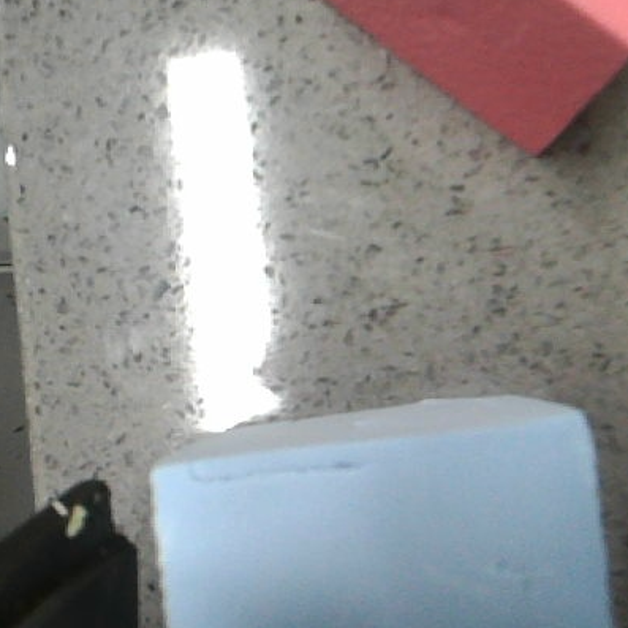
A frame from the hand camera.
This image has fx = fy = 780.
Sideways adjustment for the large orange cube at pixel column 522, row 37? 2.1 cm right.
